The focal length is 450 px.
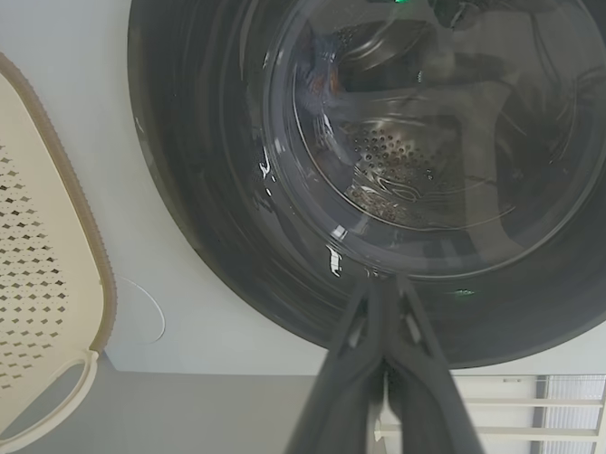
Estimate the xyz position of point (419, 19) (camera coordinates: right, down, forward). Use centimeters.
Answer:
(9.4, -17.0, 33.9)

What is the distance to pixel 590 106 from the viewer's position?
317mm

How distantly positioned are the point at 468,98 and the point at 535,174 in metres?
0.091

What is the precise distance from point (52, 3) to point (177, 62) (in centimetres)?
13.4

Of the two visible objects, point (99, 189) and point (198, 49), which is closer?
point (198, 49)

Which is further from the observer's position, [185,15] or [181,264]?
[181,264]

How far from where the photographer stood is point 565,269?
35.9 centimetres

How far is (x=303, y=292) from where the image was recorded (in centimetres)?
43.6

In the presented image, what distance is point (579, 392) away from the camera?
127.6cm

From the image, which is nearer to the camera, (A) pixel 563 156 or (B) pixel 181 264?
(A) pixel 563 156

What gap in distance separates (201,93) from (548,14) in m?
0.279

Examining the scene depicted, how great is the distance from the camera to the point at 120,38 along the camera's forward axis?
39.6cm

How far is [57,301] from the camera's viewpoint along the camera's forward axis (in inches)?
18.82

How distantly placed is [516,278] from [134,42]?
37.7cm

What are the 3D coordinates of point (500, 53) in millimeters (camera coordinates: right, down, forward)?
(161, -143, 331)

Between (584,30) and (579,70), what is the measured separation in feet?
0.104

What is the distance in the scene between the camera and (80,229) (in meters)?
0.457

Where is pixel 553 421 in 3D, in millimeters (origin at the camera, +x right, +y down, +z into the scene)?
(845, 674, 1374)

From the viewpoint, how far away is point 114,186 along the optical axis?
0.480 m

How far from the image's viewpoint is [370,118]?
15.62 inches

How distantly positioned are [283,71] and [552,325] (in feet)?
1.089
